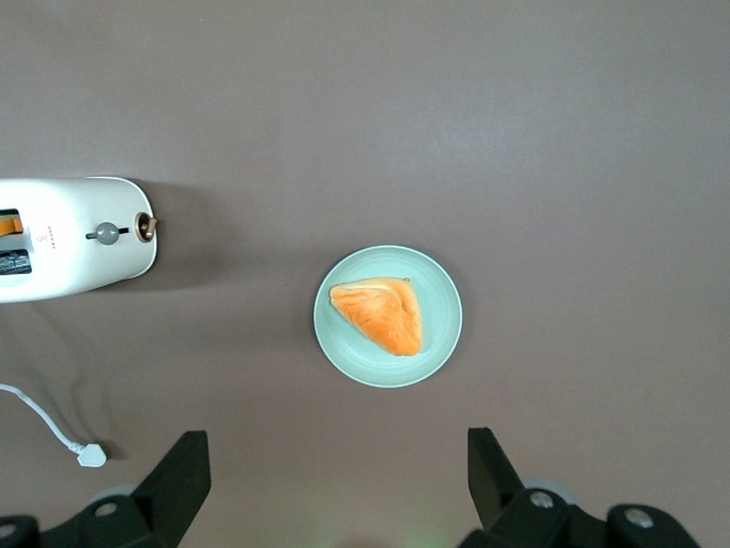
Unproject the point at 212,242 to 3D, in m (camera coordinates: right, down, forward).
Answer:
(-0.217, -0.044, 0.605)

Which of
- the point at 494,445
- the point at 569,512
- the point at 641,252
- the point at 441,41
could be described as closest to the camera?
the point at 569,512

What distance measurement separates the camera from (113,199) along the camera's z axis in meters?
0.521

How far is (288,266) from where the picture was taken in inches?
23.90

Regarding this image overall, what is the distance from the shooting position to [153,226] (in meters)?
0.572

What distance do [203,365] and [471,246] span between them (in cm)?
42.0

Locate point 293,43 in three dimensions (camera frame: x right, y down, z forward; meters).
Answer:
(-0.097, -0.292, 0.552)

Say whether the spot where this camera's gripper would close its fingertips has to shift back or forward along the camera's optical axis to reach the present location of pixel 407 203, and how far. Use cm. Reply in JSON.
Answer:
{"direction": "forward", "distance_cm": 43.0}

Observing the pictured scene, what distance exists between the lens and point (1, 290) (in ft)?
1.513

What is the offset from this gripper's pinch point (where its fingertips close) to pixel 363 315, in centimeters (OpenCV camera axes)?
(0.1, 0.0, 41.8)

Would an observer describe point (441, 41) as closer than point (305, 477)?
Yes

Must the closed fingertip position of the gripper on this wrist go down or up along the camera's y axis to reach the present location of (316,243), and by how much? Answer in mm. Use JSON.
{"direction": "up", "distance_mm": 96}

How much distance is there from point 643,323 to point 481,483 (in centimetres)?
59.5

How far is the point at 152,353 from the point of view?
0.640m

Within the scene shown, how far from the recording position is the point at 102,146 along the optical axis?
58.5 cm

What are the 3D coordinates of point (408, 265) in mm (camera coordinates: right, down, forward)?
(52, -13, 593)

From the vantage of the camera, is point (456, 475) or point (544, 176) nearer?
point (544, 176)

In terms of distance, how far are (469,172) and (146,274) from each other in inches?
18.38

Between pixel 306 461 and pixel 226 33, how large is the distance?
0.606m

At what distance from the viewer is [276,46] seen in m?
0.553

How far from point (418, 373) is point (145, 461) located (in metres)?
0.446

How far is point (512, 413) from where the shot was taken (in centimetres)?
63.6

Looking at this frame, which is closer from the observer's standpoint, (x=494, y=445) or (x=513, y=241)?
(x=494, y=445)

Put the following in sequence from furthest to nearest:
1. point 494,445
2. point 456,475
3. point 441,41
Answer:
point 456,475, point 441,41, point 494,445

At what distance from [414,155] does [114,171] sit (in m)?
0.405

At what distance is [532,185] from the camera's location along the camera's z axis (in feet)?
1.884

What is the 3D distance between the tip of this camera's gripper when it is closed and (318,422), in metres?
0.527
